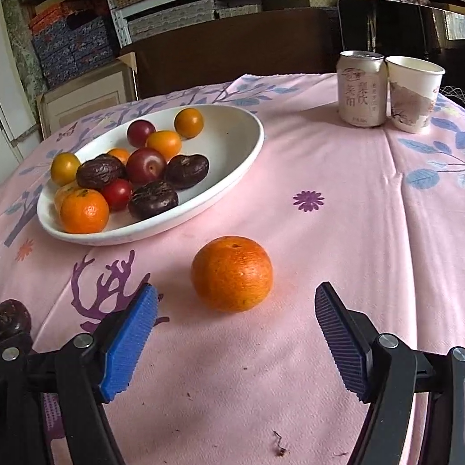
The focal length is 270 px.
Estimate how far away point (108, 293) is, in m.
0.18
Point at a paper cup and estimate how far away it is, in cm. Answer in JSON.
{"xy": [413, 98], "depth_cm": 24.0}
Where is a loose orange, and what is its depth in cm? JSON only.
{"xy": [232, 273], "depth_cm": 13.6}
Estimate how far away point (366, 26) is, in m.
0.72
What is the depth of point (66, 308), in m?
0.17
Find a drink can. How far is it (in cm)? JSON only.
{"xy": [362, 93], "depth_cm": 27.0}
